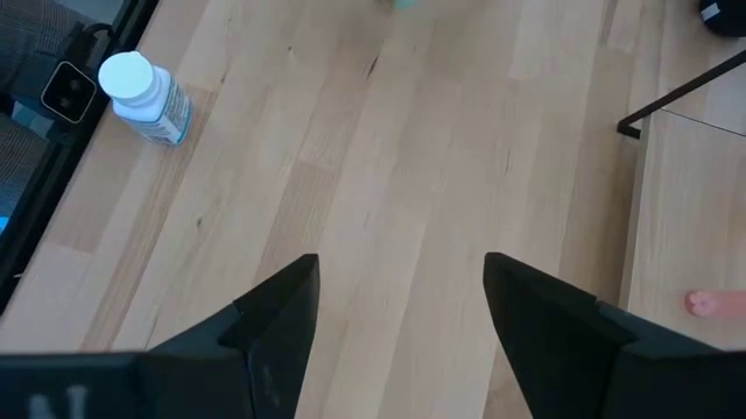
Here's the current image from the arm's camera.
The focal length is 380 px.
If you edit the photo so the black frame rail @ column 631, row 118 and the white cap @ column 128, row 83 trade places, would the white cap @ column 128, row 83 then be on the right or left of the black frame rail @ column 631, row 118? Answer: Right.
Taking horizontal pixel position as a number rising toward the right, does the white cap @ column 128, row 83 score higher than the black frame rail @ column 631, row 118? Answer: No.
